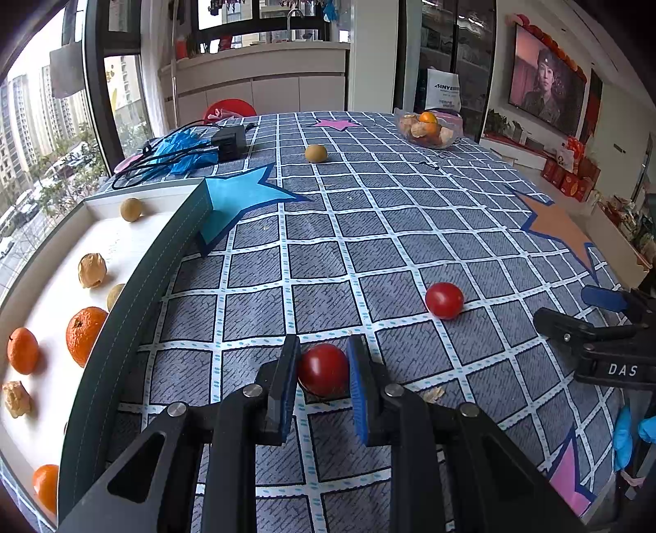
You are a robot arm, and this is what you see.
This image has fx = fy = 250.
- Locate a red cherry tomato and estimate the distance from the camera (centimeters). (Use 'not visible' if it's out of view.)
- (323, 369), 10.1 cm
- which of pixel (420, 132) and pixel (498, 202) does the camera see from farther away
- Pixel (420, 132).
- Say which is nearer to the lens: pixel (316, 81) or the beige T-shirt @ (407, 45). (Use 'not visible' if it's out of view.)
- not visible
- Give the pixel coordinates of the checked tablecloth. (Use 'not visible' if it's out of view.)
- (328, 254)
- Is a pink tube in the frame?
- No.
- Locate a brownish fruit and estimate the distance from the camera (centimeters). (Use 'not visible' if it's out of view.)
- (315, 153), 27.8 cm
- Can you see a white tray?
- Yes.
